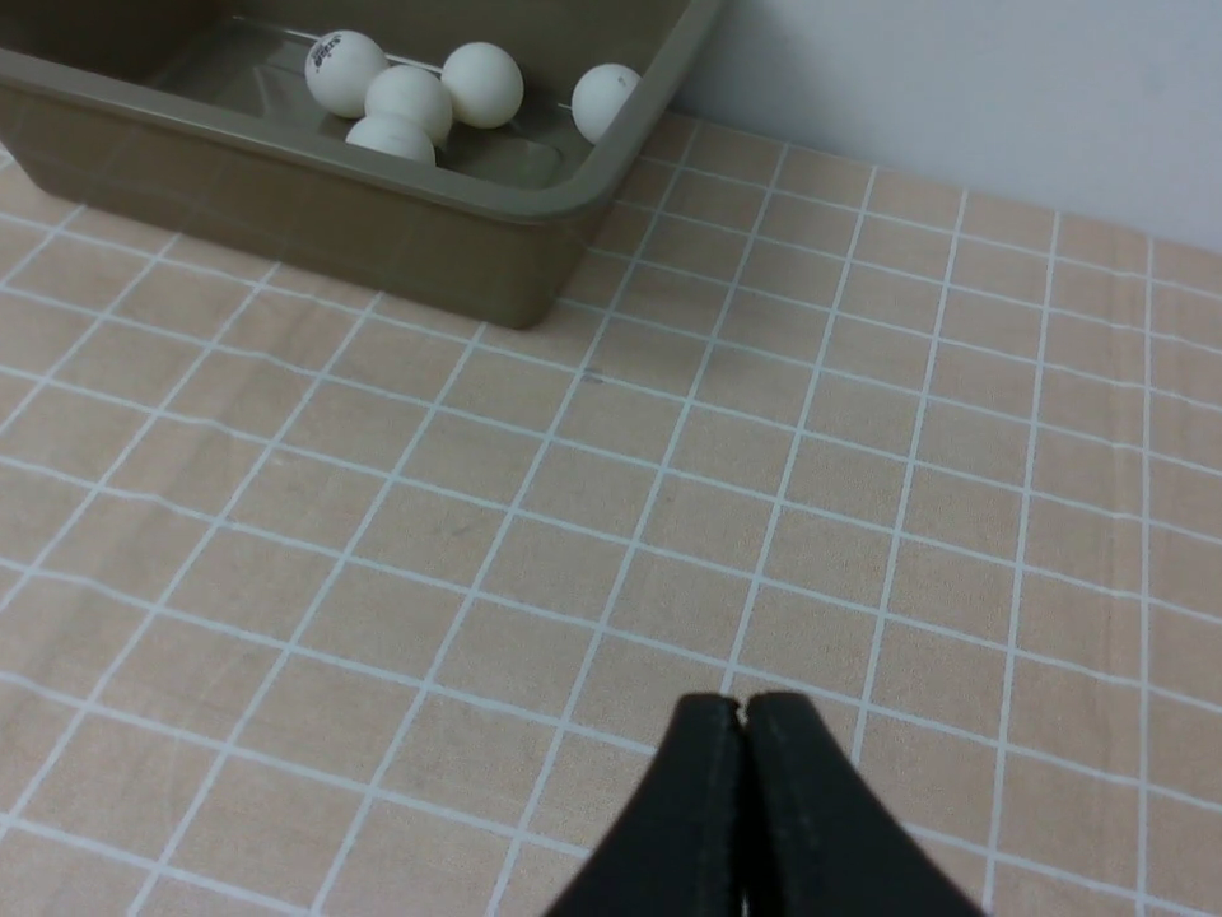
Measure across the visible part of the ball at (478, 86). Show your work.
True size ≈ 3.5 cm
Edges: (451, 96), (520, 72)
Size in pixels = sqrt((520 - 451)^2 + (96 - 72)^2) = 73 px
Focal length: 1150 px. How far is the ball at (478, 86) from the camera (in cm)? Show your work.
Depth = focal length * true size / size in pixels = 1150 * 3.5 / 73 = 55.1 cm
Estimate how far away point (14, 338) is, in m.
0.462
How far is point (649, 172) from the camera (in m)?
0.577
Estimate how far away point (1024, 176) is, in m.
0.588
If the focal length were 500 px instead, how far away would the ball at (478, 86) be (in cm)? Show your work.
Depth = focal length * true size / size in pixels = 500 * 3.5 / 73 = 24.0 cm
